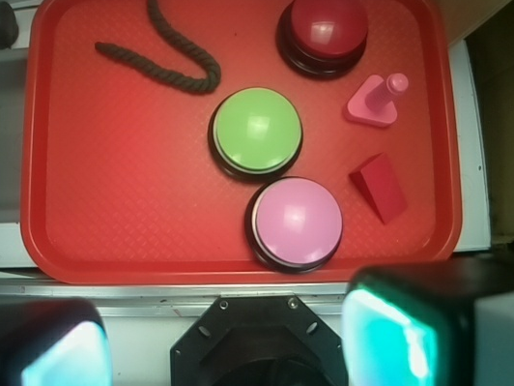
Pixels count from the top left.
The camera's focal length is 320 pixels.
Q: To bring the pink button at pixel (299,221) to the red tray at pixel (128,190), is the motion to the right or to the left in the image?
A: Left
Q: the spot where the red tray at pixel (128,190) is: what camera-relative move (left/right, up/down, forward/back) gets the green button at pixel (256,131) there?
A: Left: 11.7 cm, down: 4.9 cm, forward: 2.9 cm
Q: Direction check: does moving the red tray at pixel (128,190) to the red button at pixel (324,21) mean going left or right in the image?
A: Right
Q: From this view, does the green button at pixel (256,131) appear narrower than 14 cm? Answer yes or no.
A: Yes
Q: is the pink button at pixel (299,221) more than 11 cm across
Answer yes or no.
A: No
Q: Quick one: in the image, is the red tray at pixel (128,190) down or up from the red button at pixel (324,21)?
A: Down
Q: Judging by the image, which way, down or up, should the pink button at pixel (299,221) go to reach the green button at pixel (256,131)?
A: Up
